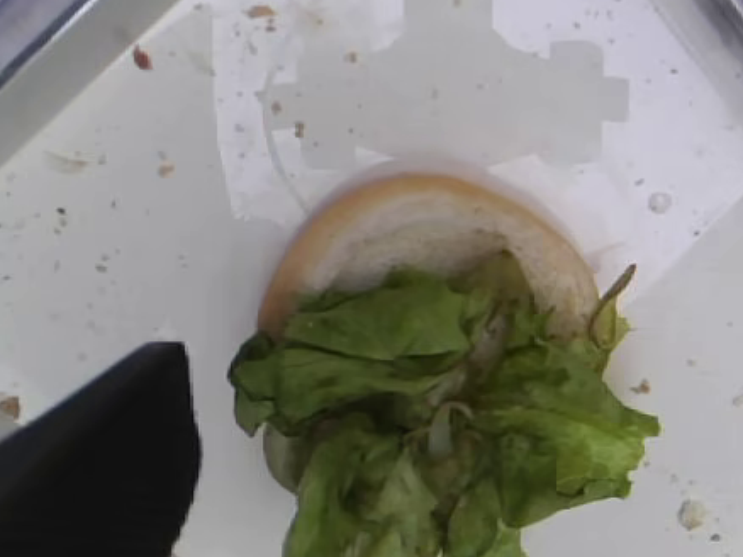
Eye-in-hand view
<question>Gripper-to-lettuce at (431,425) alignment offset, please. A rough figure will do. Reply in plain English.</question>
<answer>The planar move that aligns the end effector with the lettuce at (431,425) is 1 centimeter to the left and 5 centimeters down.</answer>
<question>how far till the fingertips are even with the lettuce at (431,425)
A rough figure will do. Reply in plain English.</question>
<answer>The axial distance from the jaws to the lettuce at (431,425) is 6 centimeters.</answer>
